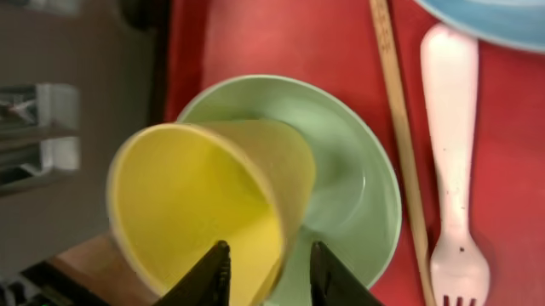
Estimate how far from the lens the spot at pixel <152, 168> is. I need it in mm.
129 mm

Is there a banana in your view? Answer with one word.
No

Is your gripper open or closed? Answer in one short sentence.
The dark fingertips at the bottom edge are apart, so it looks at least partly open.

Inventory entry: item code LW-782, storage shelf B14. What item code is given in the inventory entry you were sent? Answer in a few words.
LW-782

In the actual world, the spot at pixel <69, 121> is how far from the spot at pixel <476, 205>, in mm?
226 mm

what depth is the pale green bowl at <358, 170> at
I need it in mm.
146 mm

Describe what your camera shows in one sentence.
A yellow cup or bowl is tilted over a pale green dish on a red surface, with a thin wooden stick, a white fork and part of a blue dish to the right, and a blurry grey object on the left.

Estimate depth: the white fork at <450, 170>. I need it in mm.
134 mm

